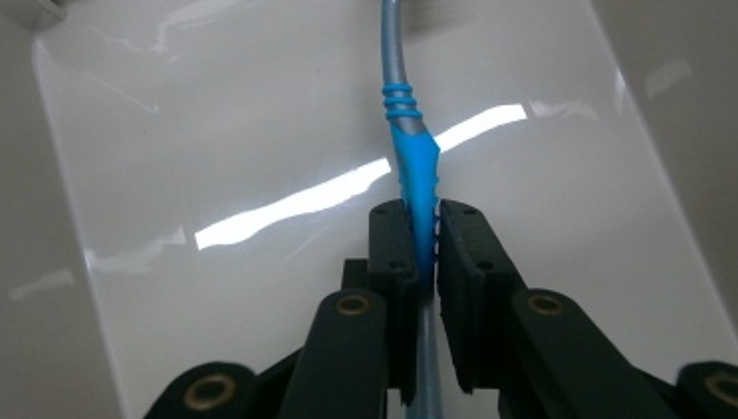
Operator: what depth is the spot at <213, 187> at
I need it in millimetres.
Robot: approximately 133 mm
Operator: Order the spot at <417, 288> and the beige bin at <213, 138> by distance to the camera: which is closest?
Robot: the spot at <417, 288>
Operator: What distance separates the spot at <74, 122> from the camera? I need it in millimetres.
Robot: approximately 139 mm
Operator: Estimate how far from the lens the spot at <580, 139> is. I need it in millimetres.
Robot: approximately 126 mm
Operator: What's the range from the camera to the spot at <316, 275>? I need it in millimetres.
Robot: approximately 128 mm
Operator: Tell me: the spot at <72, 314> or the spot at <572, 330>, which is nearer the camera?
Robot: the spot at <572, 330>
